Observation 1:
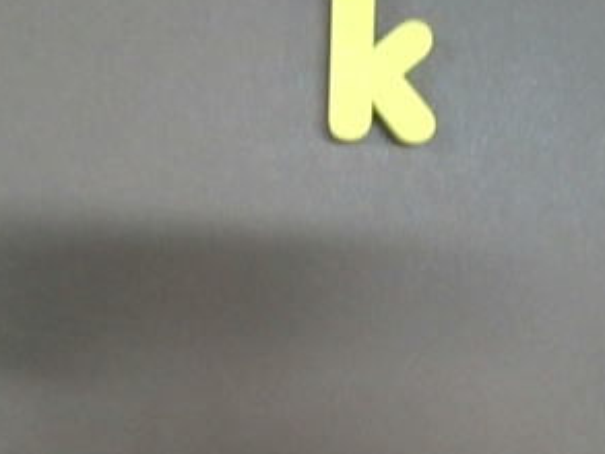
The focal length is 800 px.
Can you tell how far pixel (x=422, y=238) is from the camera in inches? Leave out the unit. 6.8
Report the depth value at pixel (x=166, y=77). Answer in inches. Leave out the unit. 6.8
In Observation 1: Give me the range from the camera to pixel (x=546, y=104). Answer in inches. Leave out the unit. 6.8
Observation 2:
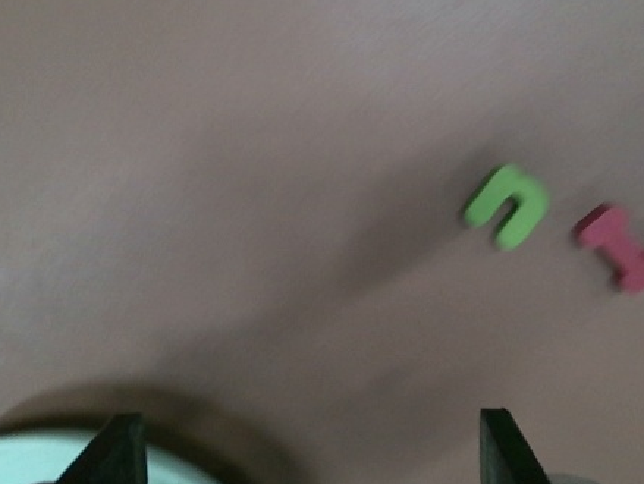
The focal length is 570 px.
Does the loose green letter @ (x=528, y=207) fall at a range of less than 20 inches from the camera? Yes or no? Yes
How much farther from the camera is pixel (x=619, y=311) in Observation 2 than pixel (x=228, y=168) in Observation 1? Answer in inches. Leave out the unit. 1.5
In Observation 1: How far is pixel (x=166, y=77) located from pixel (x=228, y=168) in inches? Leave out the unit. 0.9
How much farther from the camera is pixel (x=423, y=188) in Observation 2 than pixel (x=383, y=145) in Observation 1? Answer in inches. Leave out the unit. 1.3
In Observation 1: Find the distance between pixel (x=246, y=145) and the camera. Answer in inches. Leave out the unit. 6.8
